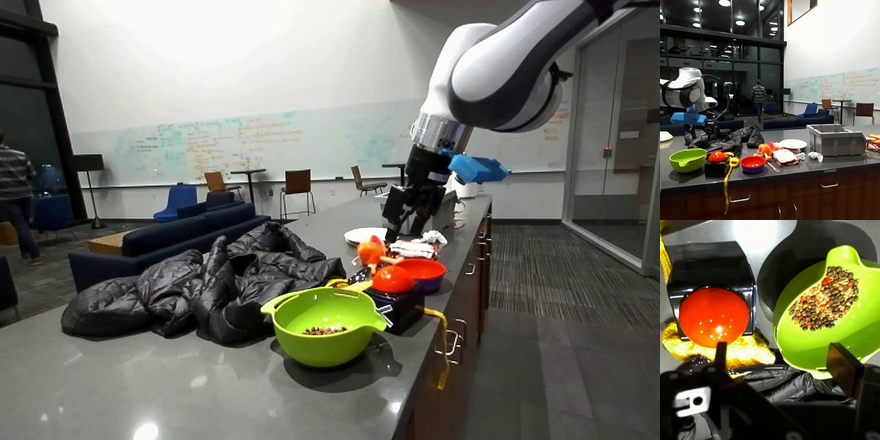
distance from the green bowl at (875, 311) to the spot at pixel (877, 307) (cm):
0.8
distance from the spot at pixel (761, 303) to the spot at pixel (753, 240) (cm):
10.9
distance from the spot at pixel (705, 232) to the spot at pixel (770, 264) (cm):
10.5
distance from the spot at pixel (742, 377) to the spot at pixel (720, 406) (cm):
35.4
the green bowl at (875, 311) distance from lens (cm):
39.7
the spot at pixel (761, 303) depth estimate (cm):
38.8
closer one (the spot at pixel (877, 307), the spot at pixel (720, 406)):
spot at pixel (720, 406)
